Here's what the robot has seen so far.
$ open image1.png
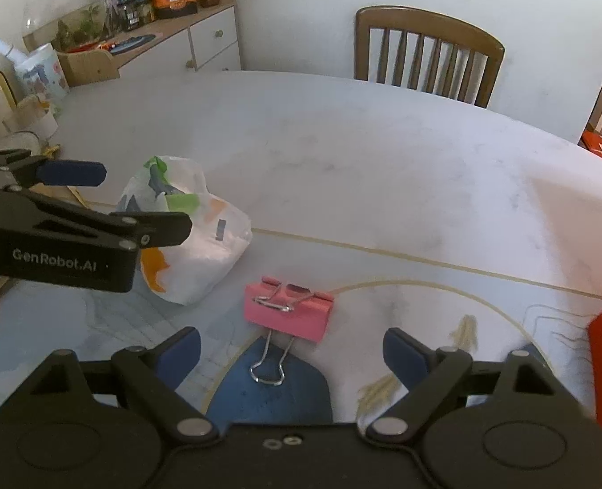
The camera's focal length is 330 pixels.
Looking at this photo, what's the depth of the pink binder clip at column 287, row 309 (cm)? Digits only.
19.3

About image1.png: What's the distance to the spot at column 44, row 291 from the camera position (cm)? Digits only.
22.6

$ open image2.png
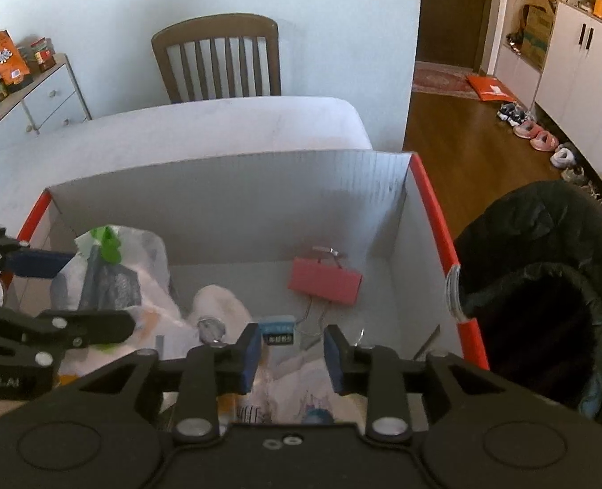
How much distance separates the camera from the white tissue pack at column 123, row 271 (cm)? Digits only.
16.3

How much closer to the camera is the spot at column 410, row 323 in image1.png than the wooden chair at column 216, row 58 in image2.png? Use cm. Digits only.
79.2

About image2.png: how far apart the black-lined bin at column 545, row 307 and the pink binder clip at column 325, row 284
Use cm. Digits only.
30.4

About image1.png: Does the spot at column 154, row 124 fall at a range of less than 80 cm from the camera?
Yes.

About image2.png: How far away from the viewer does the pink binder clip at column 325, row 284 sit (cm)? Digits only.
24.0

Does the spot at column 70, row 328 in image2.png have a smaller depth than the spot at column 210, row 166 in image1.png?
Yes.

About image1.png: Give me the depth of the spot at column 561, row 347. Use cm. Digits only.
18.7

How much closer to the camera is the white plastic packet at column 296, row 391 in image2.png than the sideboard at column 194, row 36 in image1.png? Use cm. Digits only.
57.6

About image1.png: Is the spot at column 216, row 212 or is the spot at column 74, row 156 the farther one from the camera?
spot at column 74, row 156

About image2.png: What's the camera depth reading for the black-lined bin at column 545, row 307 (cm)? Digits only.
32.6

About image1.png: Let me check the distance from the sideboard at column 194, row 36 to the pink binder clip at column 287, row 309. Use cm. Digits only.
86.7

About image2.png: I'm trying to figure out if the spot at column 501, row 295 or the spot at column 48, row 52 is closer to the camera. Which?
spot at column 501, row 295

